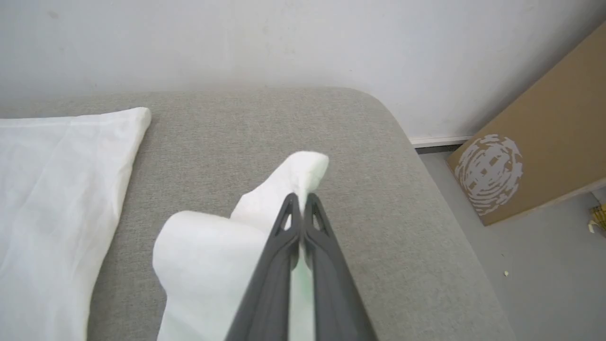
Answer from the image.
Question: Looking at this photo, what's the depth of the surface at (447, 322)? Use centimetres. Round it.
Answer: The depth is 19 cm.

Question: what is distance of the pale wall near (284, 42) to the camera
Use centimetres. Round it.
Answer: 37 cm or so.

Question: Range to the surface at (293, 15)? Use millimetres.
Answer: Estimated at 335 mm.

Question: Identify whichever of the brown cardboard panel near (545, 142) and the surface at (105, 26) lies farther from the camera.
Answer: That's the brown cardboard panel near (545, 142).

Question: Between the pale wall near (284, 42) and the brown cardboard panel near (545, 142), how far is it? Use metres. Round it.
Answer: It's about 0.58 m.

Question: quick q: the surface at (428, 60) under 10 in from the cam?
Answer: No

